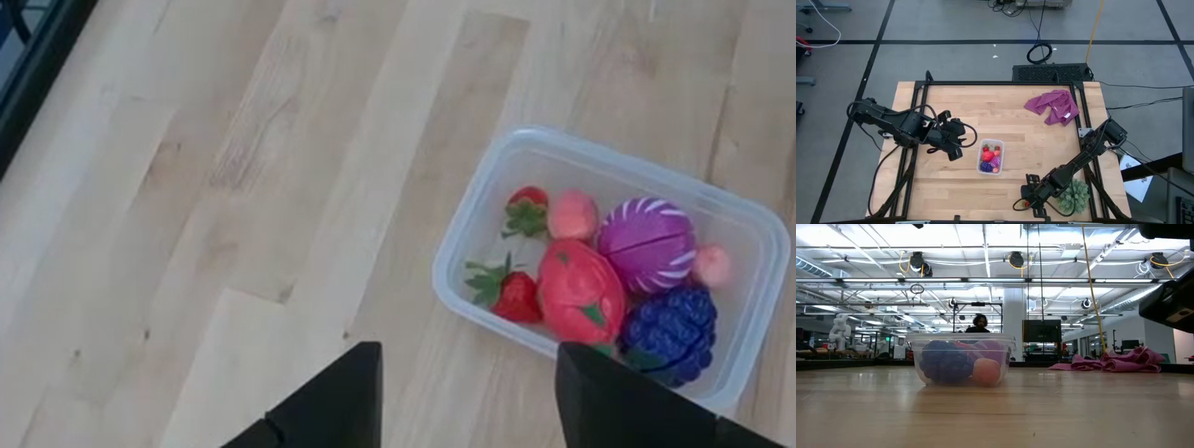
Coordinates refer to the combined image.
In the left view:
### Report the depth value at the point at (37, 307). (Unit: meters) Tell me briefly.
The point at (37, 307) sits 0.421 meters from the camera.

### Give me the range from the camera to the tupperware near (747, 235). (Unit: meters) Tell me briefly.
From the lens, the tupperware near (747, 235) is about 0.327 meters away.

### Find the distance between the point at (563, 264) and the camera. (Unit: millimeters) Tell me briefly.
Looking through the camera, the point at (563, 264) is about 327 millimeters away.

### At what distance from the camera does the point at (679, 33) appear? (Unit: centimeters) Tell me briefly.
The point at (679, 33) is at a depth of 41.7 centimeters.

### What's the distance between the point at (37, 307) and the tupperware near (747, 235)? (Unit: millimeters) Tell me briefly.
The point at (37, 307) and the tupperware near (747, 235) are 462 millimeters apart.

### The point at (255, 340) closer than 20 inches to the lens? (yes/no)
Yes

